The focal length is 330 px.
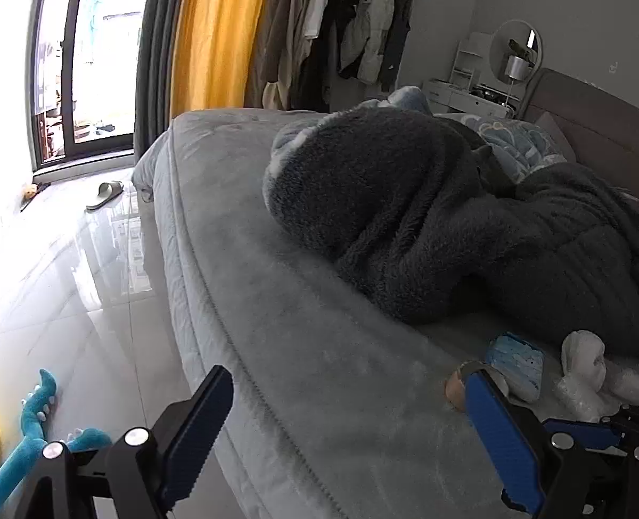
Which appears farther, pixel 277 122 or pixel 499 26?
pixel 499 26

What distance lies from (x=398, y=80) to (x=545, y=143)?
1.010 metres

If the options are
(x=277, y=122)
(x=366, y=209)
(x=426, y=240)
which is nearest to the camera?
(x=426, y=240)

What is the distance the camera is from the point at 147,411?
58.7 centimetres

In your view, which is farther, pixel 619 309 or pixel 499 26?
pixel 499 26

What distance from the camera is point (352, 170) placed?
0.279m

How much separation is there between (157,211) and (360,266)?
652mm

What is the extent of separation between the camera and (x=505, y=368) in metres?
0.234

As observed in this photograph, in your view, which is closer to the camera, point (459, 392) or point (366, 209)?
point (459, 392)

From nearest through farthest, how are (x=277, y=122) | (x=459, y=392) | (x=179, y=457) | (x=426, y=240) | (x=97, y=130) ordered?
1. (x=179, y=457)
2. (x=459, y=392)
3. (x=426, y=240)
4. (x=277, y=122)
5. (x=97, y=130)

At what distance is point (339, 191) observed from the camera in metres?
0.287

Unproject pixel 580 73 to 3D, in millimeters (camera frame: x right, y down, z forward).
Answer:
(1653, -1279, 1363)

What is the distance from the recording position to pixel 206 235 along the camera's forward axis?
1.281ft

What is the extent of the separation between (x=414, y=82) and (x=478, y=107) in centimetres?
56.7

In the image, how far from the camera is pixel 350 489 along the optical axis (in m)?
0.164

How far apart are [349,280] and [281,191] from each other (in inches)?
4.25

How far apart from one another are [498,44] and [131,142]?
2.696m

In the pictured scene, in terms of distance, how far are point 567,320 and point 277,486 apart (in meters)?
0.320

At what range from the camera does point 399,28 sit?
1544 millimetres

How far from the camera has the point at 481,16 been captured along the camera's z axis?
1.848 m

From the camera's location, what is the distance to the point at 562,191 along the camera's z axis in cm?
42.8

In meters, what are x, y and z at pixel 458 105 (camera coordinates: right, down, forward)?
(0.940, -1.098, 1.966)

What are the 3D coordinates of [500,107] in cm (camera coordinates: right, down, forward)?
(113.3, -101.1, 171.6)
